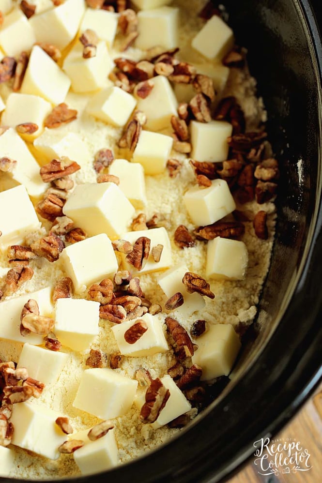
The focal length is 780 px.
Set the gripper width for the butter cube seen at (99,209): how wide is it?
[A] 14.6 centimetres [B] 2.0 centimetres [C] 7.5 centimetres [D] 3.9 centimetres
[B] 2.0 centimetres
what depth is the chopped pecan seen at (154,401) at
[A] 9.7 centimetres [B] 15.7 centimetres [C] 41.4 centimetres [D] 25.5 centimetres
[D] 25.5 centimetres
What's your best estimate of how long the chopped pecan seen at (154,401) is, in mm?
14 millimetres
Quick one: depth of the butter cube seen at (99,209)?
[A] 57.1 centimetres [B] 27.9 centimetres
[B] 27.9 centimetres
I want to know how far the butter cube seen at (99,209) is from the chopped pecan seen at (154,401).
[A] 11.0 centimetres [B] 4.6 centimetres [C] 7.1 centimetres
[C] 7.1 centimetres
